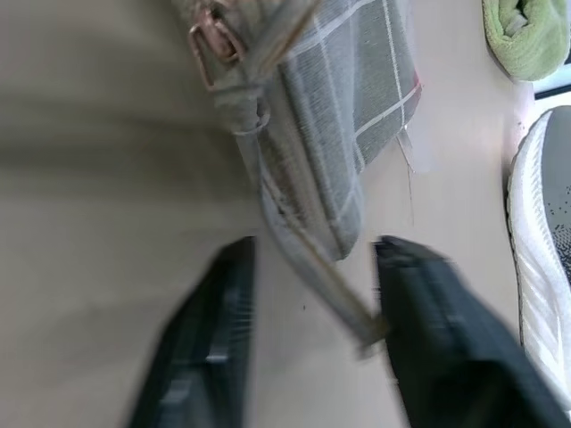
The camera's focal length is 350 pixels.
**The point at <525, 186> nearer to the lens than the point at <178, 351>? Write 1 for yes and 0 for no.**
0

**Identify whichever of the point at <243, 110> and the point at <334, 255> lies farther from the camera.**
That's the point at <334, 255>.

**What's the camera's distance to the point at <107, 307>? Use centimeters. Round it.**
8 cm.

**Distance of the point at <336, 247> from the lens? Use centimeters. Round it.**
The point at <336, 247> sits about 9 cm away.

**Kindly provide the distance between the point at <243, 110> and the point at <178, 351>. Use centimeters. Round it.**
Estimated: 5 cm.

**How far off is the point at <393, 187> from whoever took this picture? Use centimeters. Round it.**
That's 17 cm.

